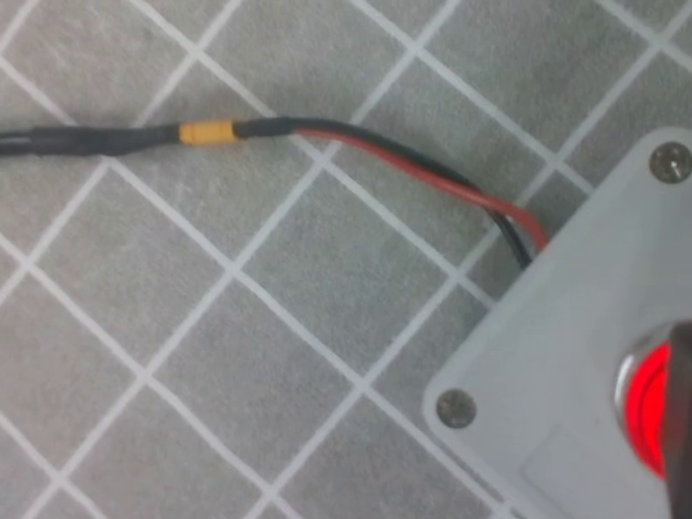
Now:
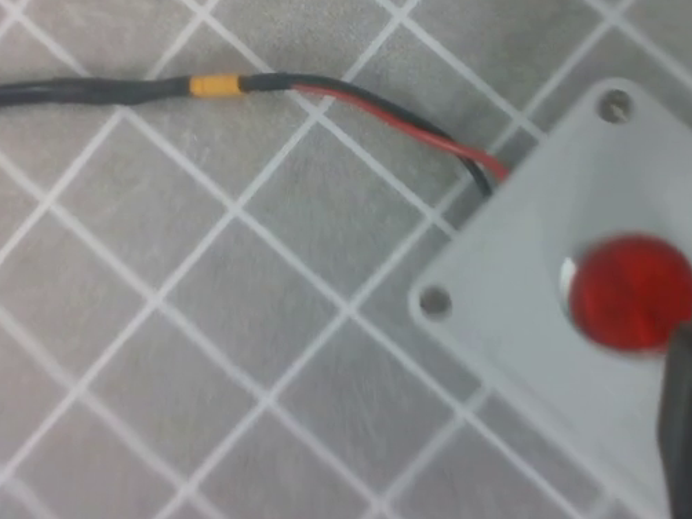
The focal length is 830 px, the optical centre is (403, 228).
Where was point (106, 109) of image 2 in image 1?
[91, 160]
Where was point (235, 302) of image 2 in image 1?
[233, 376]
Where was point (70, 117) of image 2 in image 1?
[53, 171]
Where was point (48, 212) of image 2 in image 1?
[29, 276]
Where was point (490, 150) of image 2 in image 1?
[521, 200]
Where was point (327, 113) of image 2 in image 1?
[335, 159]
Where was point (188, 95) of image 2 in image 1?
[178, 143]
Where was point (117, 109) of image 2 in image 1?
[103, 160]
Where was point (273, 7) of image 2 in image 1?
[273, 43]
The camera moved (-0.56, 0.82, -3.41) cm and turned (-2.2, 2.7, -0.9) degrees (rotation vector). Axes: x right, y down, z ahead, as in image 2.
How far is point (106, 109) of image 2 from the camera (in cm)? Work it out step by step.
Same point in image 1: (91, 160)
Lens distortion: small
Without the rotation = (91, 160) rotated by (2.2, -2.7, 0.9) degrees = (46, 121)
Disparity in x = 46 - 106 = -60 px
Pixels from centre = 46 - 403 = -357 px
Depth = (focal length * move right - pixels from centre * move ahead) / disparity = (830 * (-0.56) - (-357) * (-3.41)) / (-60) = (-464.8 - 1217.37) / (-60) = -1682.17 / (-60) = 28.0 cm
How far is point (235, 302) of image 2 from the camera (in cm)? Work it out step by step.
Same point in image 1: (233, 376)
Lens distortion: small
Without the rotation = (233, 376) rotated by (2.2, -2.7, 0.9) degrees = (191, 342)
Disparity in x = 191 - 235 = -44 px
Pixels from centre = 191 - 403 = -212 px
Depth = (focal length * move right - pixels from centre * move ahead) / disparity = (830 * (-0.56) - (-212) * (-3.41)) / (-44) = (-464.8 - 722.92) / (-44) = -1187.72 / (-44) = 27.0 cm
